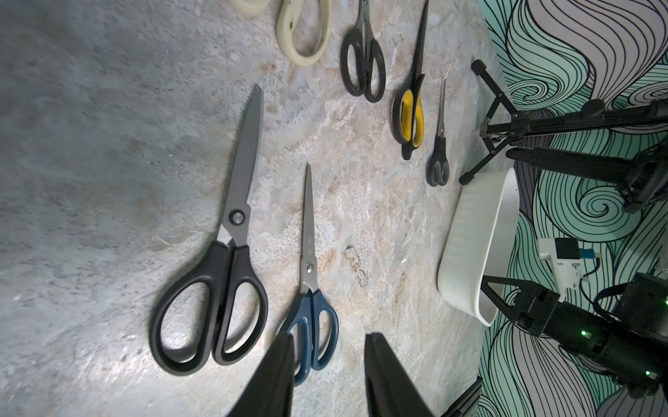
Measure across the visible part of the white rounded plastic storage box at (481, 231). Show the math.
True span: about 21.9 cm
Opposite edges: (463, 311), (496, 172)
Span in pixels = sqrt((496 - 463)^2 + (311 - 172)^2) = 143 px
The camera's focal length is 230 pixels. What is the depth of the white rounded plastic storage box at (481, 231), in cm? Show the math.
Distance from the camera = focal length * true span / span in pixels = 230 * 21.9 / 143 = 35.2 cm
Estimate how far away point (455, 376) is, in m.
0.522
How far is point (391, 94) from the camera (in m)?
0.257
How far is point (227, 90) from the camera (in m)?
0.145
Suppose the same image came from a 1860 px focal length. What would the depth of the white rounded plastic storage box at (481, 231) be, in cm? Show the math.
Distance from the camera = focal length * true span / span in pixels = 1860 * 21.9 / 143 = 284.9 cm
